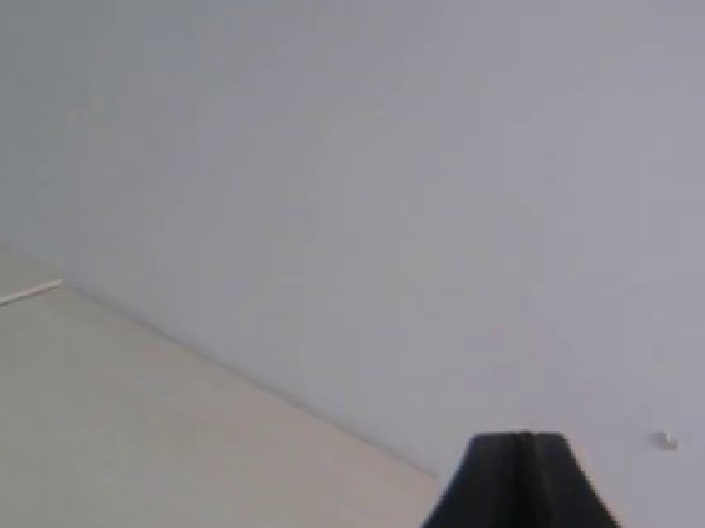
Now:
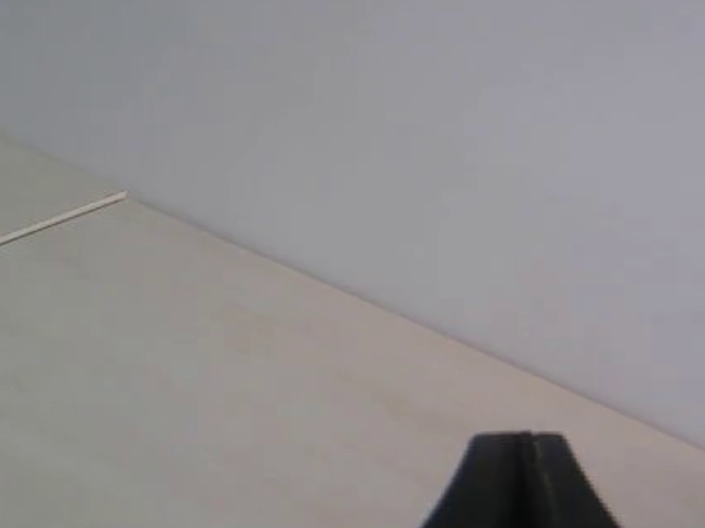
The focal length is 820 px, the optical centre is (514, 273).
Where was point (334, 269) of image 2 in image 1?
[269, 370]
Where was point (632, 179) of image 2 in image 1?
[571, 300]
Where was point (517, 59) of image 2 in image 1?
[467, 179]
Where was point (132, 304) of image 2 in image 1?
[56, 398]
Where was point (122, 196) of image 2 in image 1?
[58, 283]
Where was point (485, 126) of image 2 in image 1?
[432, 239]
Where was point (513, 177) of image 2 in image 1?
[457, 291]
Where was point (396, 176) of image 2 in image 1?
[341, 281]
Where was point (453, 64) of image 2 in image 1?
[406, 179]
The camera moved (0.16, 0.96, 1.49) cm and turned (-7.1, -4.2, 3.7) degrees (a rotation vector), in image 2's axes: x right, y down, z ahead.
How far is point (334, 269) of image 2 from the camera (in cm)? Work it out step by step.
Same point in image 1: (269, 370)
Lens distortion: small
Without the rotation = (269, 370) rotated by (7.1, 4.2, -3.7) degrees = (338, 280)
Shift in y = 280 - 269 = 11 px
Pixels from centre = 280 - 273 = 7 px
Depth = (focal length * move down - pixels from centre * move ahead) / shift = (820 * 0.96 - 7 * 1.49) / 11 = (787.2 - 10.43) / 11 = 776.77 / 11 = 70.6 cm
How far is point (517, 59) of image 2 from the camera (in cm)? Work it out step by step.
Same point in image 1: (467, 179)
Lens distortion: small
Without the rotation = (467, 179) rotated by (7.1, 4.2, -3.7) degrees = (517, 76)
Shift in y = 76 - 59 = 17 px
Pixels from centre = 76 - 273 = -197 px
Depth = (focal length * move down - pixels from centre * move ahead) / shift = (820 * 0.96 - (-197) * 1.49) / 17 = (787.2 - (-293.53)) / 17 = 1080.73 / 17 = 63.6 cm
